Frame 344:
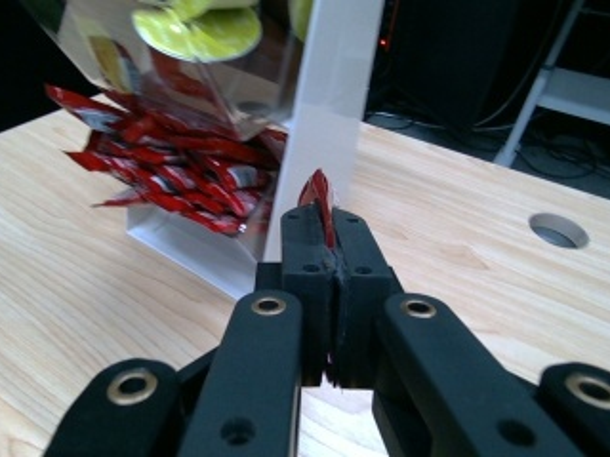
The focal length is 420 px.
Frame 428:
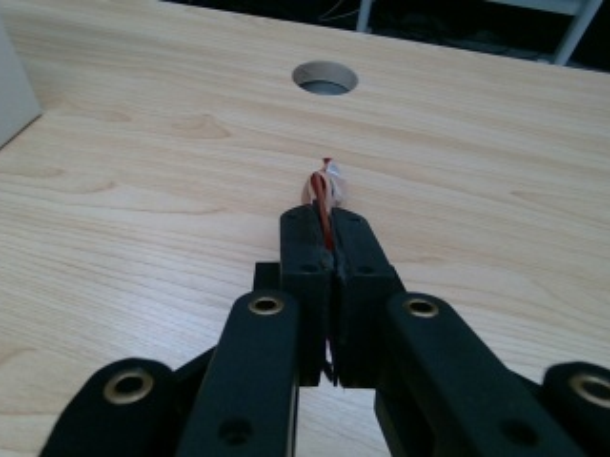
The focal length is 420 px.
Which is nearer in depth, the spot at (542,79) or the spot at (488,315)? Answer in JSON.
{"estimate": "spot at (488,315)"}
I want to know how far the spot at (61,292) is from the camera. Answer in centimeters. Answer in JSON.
{"estimate_cm": 18.0}
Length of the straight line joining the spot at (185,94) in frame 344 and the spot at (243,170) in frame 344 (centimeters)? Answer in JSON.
{"estimate_cm": 5.9}
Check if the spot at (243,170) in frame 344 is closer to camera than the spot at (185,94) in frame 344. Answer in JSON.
{"estimate": false}
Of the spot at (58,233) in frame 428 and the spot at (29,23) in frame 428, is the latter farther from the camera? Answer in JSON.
{"estimate": true}
